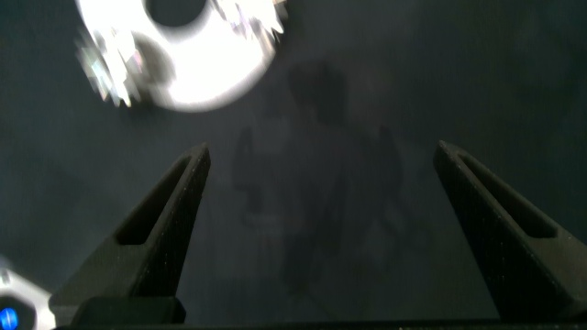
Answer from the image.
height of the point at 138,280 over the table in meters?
0.163
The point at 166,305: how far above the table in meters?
0.169
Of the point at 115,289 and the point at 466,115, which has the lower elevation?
point at 466,115
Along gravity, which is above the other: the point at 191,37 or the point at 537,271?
point at 537,271
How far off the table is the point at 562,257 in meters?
0.152
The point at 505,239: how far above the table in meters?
0.142
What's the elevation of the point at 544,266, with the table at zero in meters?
0.155
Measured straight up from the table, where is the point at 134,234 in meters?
0.147
